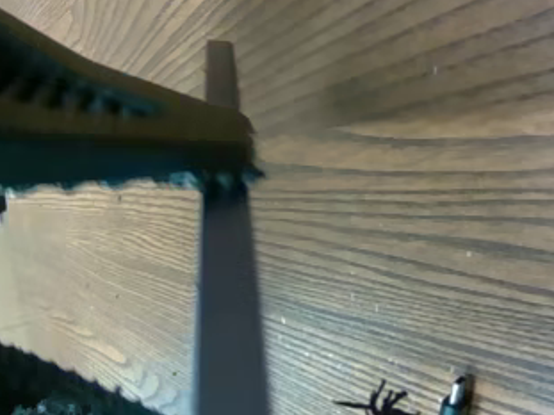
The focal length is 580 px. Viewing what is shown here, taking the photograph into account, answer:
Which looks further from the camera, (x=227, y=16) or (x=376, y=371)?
(x=227, y=16)

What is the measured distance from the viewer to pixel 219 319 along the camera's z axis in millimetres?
74

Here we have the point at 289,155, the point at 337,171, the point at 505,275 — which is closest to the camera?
the point at 505,275

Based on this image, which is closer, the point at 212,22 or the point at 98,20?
the point at 212,22

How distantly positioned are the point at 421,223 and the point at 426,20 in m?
0.06

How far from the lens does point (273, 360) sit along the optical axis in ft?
0.94

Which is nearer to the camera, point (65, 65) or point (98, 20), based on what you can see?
point (65, 65)

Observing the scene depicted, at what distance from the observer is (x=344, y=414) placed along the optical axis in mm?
247

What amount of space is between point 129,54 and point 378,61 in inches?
8.35

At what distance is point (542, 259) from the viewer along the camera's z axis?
16.4 cm

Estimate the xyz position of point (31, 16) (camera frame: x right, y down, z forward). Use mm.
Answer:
(-231, -179, 529)

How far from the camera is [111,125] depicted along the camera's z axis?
3.15 inches

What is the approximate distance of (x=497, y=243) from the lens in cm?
17.4

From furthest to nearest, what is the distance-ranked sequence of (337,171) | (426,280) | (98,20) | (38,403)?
1. (98,20)
2. (337,171)
3. (426,280)
4. (38,403)

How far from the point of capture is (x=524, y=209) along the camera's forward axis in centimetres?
16.6

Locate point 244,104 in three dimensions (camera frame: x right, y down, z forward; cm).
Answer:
(-1.5, -4.7, 26.7)

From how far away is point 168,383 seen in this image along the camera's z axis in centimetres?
40.6

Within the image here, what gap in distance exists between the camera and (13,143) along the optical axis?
0.07 meters

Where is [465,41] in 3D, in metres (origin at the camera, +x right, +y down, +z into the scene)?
(0.054, -0.047, 0.171)

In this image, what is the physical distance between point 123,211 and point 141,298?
0.07 metres

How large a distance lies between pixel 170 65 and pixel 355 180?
0.15 m

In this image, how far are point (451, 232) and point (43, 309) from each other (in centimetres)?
64.4
